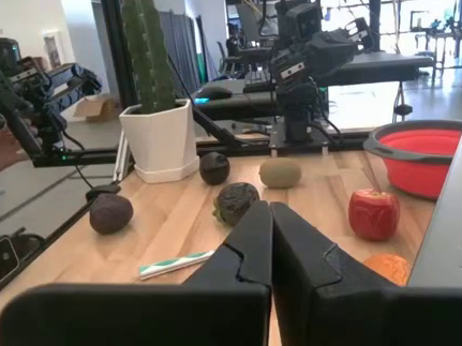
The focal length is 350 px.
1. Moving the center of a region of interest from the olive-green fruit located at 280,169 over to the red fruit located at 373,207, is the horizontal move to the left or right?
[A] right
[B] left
A
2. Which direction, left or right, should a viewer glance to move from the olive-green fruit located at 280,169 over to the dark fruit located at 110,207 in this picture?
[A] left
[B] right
A
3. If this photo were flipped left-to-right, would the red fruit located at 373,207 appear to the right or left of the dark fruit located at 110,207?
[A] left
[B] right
A
